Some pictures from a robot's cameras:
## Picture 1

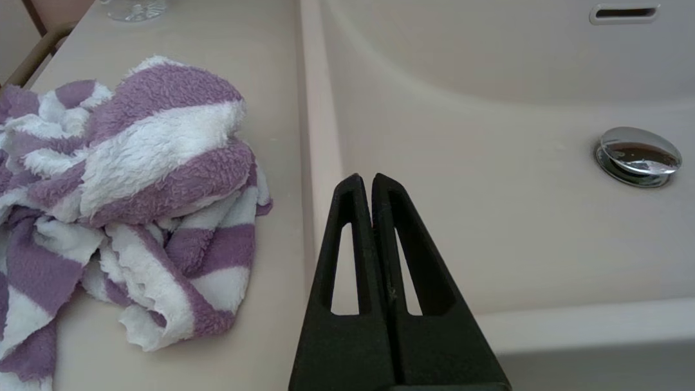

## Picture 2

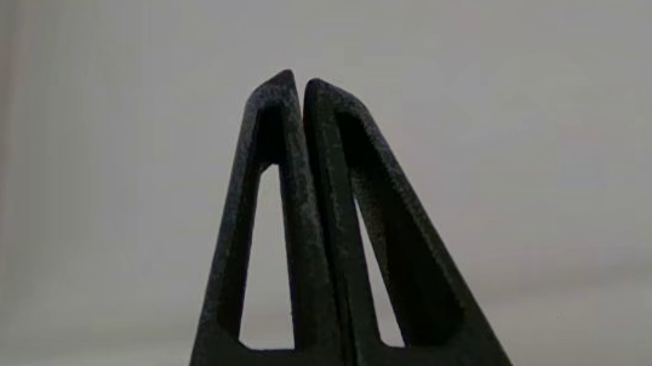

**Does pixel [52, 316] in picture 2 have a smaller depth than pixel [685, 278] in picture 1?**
Yes

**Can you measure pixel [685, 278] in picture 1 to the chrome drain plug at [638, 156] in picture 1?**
13.0 cm

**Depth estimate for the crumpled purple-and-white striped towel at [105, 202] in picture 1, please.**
17.8 cm

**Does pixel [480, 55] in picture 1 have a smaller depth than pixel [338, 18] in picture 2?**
No

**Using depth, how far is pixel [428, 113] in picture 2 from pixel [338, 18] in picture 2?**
5.0 cm

